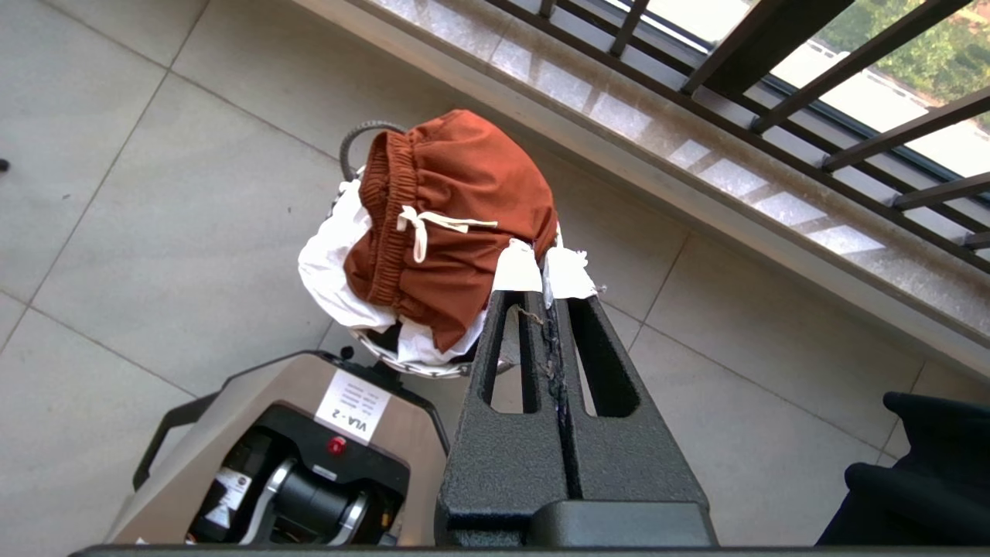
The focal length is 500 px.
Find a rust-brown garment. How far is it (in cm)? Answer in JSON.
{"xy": [452, 169], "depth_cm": 65.8}
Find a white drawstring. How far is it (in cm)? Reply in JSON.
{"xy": [459, 225], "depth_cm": 65.5}
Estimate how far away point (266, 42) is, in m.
1.179
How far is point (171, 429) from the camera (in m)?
0.915
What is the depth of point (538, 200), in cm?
72.4
